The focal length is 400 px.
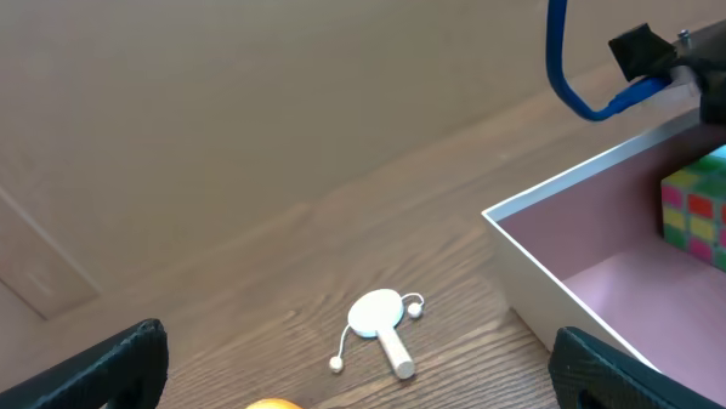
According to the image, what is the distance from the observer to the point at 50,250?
0.585 m

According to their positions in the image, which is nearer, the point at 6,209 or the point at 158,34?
the point at 158,34

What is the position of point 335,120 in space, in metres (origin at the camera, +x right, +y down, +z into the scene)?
(-0.040, -0.122, 0.575)

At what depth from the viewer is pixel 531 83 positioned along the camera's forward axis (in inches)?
23.81

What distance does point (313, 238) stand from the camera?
20.03 inches

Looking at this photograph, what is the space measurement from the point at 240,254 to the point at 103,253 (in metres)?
0.231

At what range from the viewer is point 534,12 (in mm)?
561

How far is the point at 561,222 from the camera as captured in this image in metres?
0.273

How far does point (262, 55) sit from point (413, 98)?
0.724 feet

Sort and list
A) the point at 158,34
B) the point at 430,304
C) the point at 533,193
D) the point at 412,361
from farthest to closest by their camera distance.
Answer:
the point at 158,34 > the point at 430,304 > the point at 412,361 > the point at 533,193

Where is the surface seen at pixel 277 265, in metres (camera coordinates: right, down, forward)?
(-0.106, 0.075, 0.490)

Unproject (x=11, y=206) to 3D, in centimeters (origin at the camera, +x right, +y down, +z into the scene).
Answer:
(-49.4, 0.3, 54.8)

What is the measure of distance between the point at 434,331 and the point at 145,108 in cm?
46.7

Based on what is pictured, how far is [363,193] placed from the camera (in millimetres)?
560

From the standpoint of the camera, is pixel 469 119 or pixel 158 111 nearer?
pixel 158 111

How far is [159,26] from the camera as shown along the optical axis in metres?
0.485

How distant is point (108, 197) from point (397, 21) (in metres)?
0.479

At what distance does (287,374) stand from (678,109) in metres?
0.488

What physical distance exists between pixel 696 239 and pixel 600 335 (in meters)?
0.161

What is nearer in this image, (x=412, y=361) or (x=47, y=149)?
(x=412, y=361)

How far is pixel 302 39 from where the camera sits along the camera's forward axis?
521mm

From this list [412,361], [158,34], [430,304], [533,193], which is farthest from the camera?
[158,34]

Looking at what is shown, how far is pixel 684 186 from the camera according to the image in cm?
25.6
